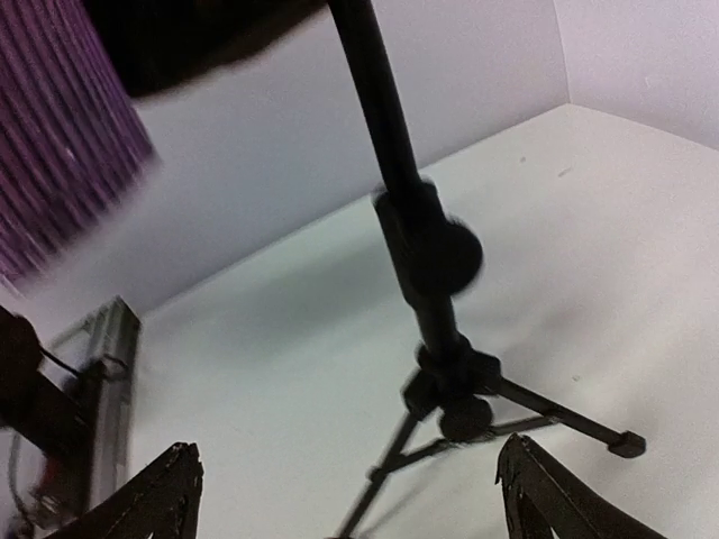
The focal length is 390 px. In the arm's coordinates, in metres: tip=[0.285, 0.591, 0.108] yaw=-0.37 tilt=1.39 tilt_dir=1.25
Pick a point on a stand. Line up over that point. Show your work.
Stand: at (435, 253)
Going straight down, the gripper lands: below the image
Error right in the image ≈ 0.034 m
Error up in the image ≈ 0.050 m
Image right, in the arm's axes = (cos(yaw), sin(yaw)) = (cos(-0.37), sin(-0.37)) = (0.932, -0.362)
Image up, in the arm's axes = (-sin(yaw), cos(yaw)) = (0.362, 0.932)
Move = error right × image right + error up × image up = 0.034 × (0.932, -0.362) + 0.050 × (0.362, 0.932) = (0.050, 0.034) m
New position = tip + move = (0.285, 0.591) + (0.050, 0.034) = (0.335, 0.625) m
Distance to move = √(0.050² + 0.034²) = 0.060 m
Lined up already (within 0.02 m)? 0.060 ≥ 0.02, so no
